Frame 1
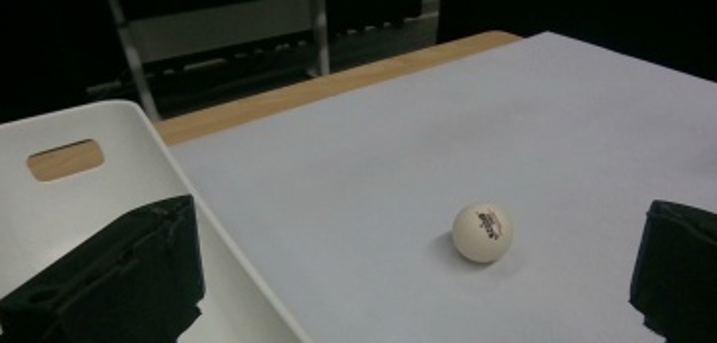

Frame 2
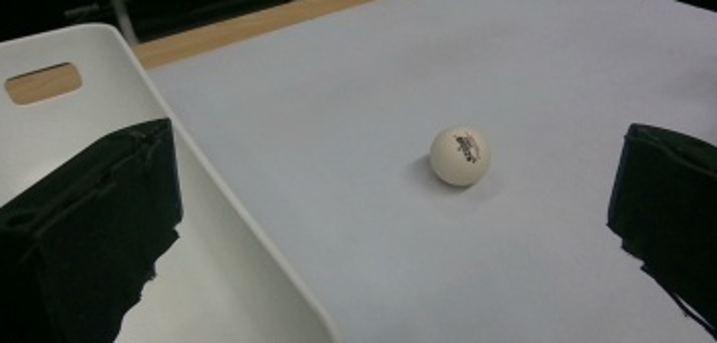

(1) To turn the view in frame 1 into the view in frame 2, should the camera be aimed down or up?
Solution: down
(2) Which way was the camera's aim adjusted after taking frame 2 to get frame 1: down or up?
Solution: up
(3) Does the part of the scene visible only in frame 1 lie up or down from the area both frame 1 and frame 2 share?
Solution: up
